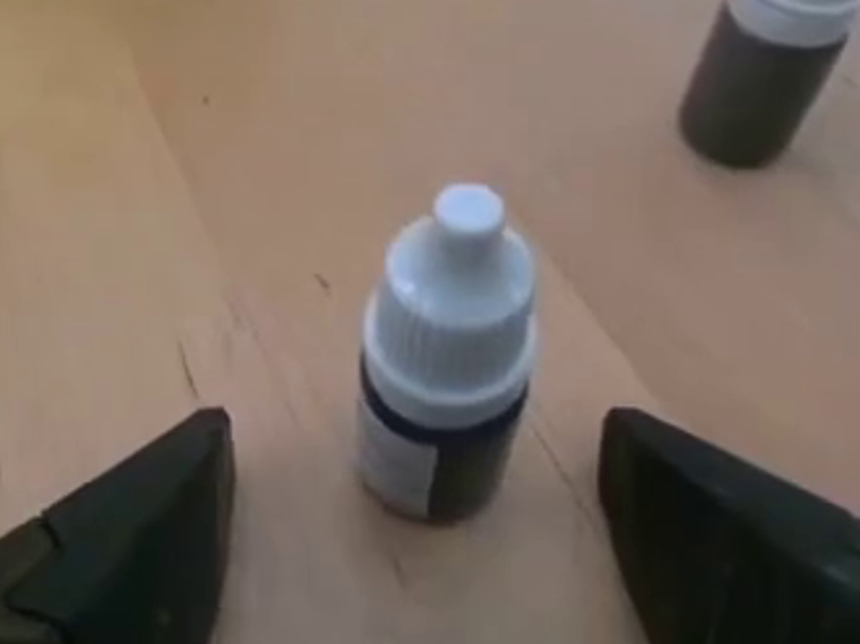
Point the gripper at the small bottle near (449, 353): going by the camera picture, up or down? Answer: up
